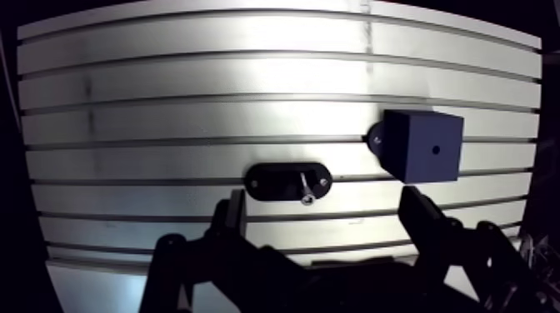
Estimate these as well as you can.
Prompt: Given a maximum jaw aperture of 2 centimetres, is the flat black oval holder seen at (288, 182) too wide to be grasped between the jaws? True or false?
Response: True

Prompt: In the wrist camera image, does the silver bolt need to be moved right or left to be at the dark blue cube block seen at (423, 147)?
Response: Right

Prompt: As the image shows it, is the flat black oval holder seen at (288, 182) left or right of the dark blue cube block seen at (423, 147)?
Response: Left

